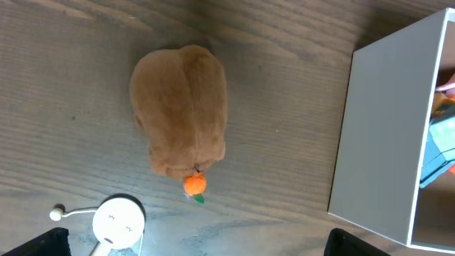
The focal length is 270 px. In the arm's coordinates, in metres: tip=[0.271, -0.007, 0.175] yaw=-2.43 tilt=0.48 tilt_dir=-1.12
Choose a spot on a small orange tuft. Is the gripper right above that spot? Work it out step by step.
Small orange tuft: pixel (196, 180)
Where the gripper would land: (169, 182)
Gap right in the image ~ 0.021 m
Gap up in the image ~ 0.007 m
Image right, in the arm's axes = (cos(yaw), sin(yaw)) = (cos(-2.43), sin(-2.43)) = (-0.757, -0.653)
Image up, in the arm's axes = (-sin(yaw), cos(yaw)) = (0.653, -0.757)
Move = gap right * image right + gap up * image up = 0.021 * (-0.757, -0.653) + 0.007 * (0.653, -0.757) = (-0.011, -0.019) m
Goal = tip + move = (0.271, -0.007) + (-0.011, -0.019) = (0.260, -0.026) m
Length of the move = sqrt((-0.011)**2 + (-0.019)**2) = 0.022 m
Lined up (within 0.02 m)? 0.022 >= 0.02, so no
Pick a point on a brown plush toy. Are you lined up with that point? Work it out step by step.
Brown plush toy: pixel (178, 85)
Where the gripper would land: (169, 182)
Gap right in the image ~ 0.002 m
Gap up in the image ~ 0.082 m
Image right, in the arm's axes = (cos(yaw), sin(yaw)) = (cos(-2.43), sin(-2.43)) = (-0.757, -0.653)
Image up, in the arm's axes = (-sin(yaw), cos(yaw)) = (0.653, -0.757)
Move = gap right * image right + gap up * image up = 0.002 * (-0.757, -0.653) + 0.082 * (0.653, -0.757) = (0.052, -0.063) m
Goal = tip + move = (0.271, -0.007) + (0.052, -0.063) = (0.323, -0.070) m
Length of the move = sqrt(0.052**2 + (-0.063)**2) = 0.082 m
Lined up (within 0.02 m)? 0.082 >= 0.02, so no
